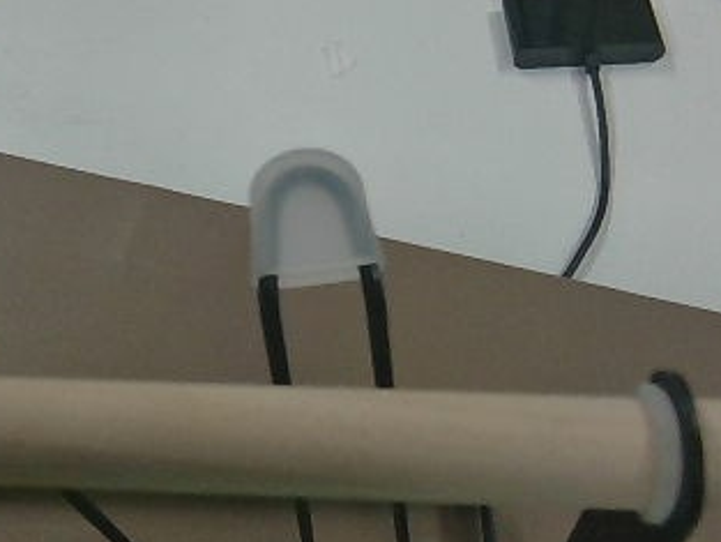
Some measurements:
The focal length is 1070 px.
Prompt: Figure out whether the wooden dowel seen at (153, 434) or the surface at (408, 77) is nearer the camera.
Response: The wooden dowel seen at (153, 434).

Prompt: camera to the surface at (560, 84) distance pls
Response: About 544 millimetres.

Prompt: Tell me the distance from the viewpoint to the surface at (249, 148).
Response: About 515 millimetres.

Prompt: If you measured from the camera, would the surface at (348, 243) or the surface at (226, 515) be closer?
Response: The surface at (348, 243).

